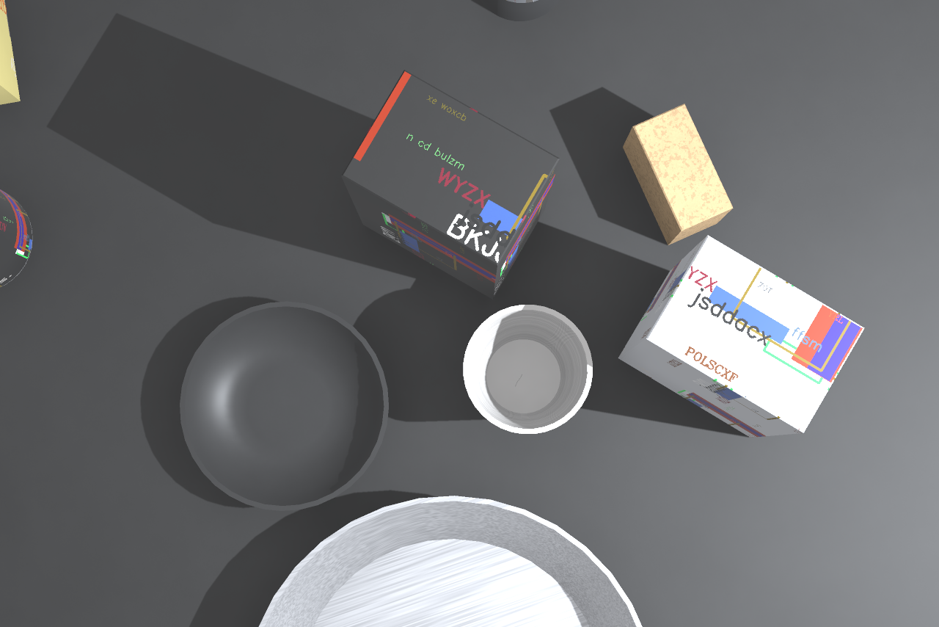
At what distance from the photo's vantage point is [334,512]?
957 millimetres

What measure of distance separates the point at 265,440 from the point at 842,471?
13.95 inches

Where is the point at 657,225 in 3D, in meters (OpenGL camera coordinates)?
(0.117, 0.055, -0.974)

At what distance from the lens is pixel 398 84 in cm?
81.0

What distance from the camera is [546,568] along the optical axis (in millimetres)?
946

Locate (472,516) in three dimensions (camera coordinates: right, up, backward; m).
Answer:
(0.002, -0.120, -0.926)

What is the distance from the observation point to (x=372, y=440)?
0.940 metres

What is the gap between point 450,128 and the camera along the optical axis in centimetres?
80.8

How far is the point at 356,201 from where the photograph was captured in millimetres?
877

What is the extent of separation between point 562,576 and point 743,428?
0.461 ft

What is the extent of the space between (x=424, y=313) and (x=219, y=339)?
126 mm

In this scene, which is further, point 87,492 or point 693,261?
point 87,492

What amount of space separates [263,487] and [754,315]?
0.320m

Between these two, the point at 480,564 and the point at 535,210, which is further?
the point at 480,564

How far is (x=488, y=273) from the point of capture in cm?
85.3

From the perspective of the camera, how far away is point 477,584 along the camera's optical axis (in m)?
0.949

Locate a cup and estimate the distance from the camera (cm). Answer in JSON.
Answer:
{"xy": [527, 369], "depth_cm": 96.1}

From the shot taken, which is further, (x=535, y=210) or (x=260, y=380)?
(x=260, y=380)
